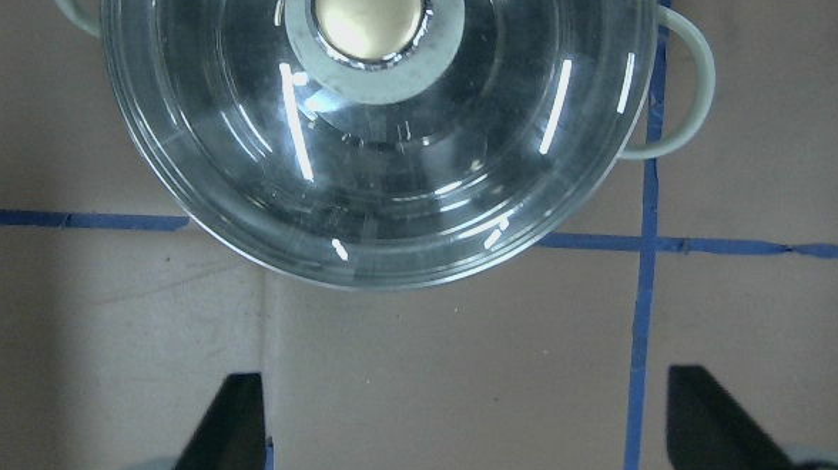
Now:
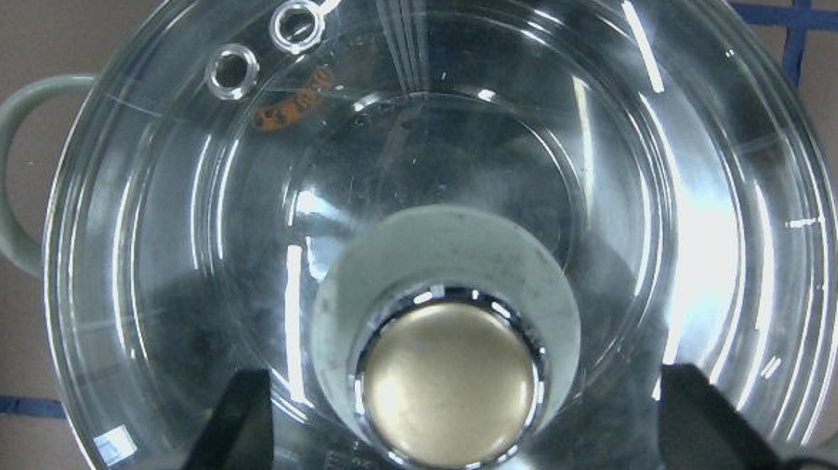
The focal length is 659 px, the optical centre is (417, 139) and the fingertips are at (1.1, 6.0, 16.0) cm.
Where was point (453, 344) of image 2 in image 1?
out of view
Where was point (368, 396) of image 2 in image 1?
[317, 7]
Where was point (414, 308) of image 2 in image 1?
out of view
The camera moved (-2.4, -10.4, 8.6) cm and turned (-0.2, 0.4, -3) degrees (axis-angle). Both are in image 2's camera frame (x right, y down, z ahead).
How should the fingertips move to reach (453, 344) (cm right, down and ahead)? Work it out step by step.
Same point in image 1: out of view, so can't triangulate
Depth by eye ≈ 14.3 cm
Right of the camera = (x − centre x) × depth ÷ focal length = (453 − 417) × 14.3 ÷ 659 = 0.8 cm
Down from the camera = (y − centre y) × depth ÷ focal length = (344 − 139) × 14.3 ÷ 659 = 4.4 cm
From the fingertips = (right, down, depth) − fingertips = (0.8, 4.4, 14.3) − (1.1, 6.0, 16.0) = (-0.3, -1.6, -1.7) cm
Is that point where the fingertips would close? maybe
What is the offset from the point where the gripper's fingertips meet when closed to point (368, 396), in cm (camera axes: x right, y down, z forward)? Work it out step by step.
Same point in image 1: (317, 7)
Lens distortion: small
With the camera's turn undone = (317, 7) rotated by (0.2, -0.4, 3) degrees = (319, -1)
Parallax in y = -1 − 396 = -397 px
Pixels from centre = -1 − 139 = -140 px
Depth = (focal length × move down − pixels from centre × move ahead) ÷ parallax = (659 × (-10.4) − (-140) × 8.6) ÷ (-397) = (-6853.6 − (-1204)) ÷ (-397) = -5649.6 ÷ (-397) = 14.2 cm
Right of the camera = (x − centre x) × depth ÷ focal length = (368 − 417) × 14.2 ÷ 659 = -1.1 cm
Down from the camera = (y − centre y) × depth ÷ focal length = (396 − 139) × 14.2 ÷ 659 = 5.5 cm
From the fingertips = (right, down, depth) − fingertips = (-1.1, 5.5, 14.2) − (1.1, 6.0, 16.0) = (-2.2, -0.5, -1.8) cm
Is that point where the fingertips would close? maybe
